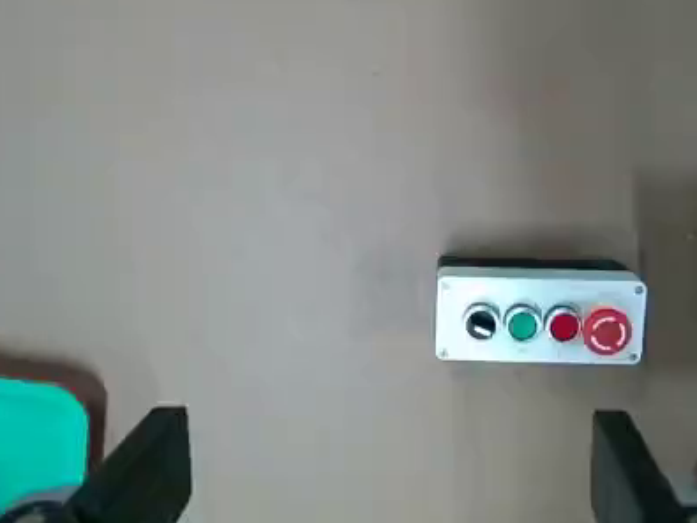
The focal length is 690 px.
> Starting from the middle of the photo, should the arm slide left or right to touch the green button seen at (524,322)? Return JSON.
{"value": "right"}
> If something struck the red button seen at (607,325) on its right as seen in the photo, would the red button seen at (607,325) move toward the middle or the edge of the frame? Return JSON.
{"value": "the middle"}
